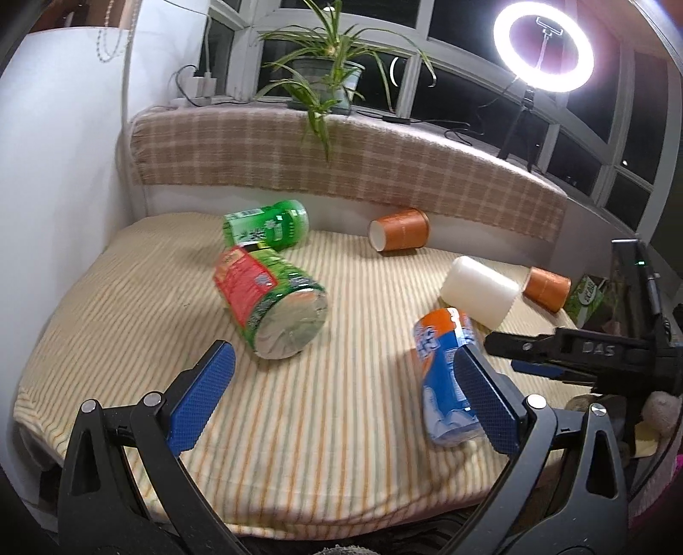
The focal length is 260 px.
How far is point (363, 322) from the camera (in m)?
0.299
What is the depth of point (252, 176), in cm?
40.2
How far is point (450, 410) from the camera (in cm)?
17.0
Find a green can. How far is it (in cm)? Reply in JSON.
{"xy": [278, 305], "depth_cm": 19.4}
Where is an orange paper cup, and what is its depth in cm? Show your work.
Pixel: (404, 230)
Endpoints: (368, 233), (429, 226)
Size in pixels = √((429 − 368)² + (233 − 226)²) = 61 px
Real size ≈ 10.3 cm
Depth = focal length × real size / size in pixels = 260 × 10.3 / 61 = 43.9 cm
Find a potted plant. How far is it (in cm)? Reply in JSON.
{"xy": [314, 68], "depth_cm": 39.1}
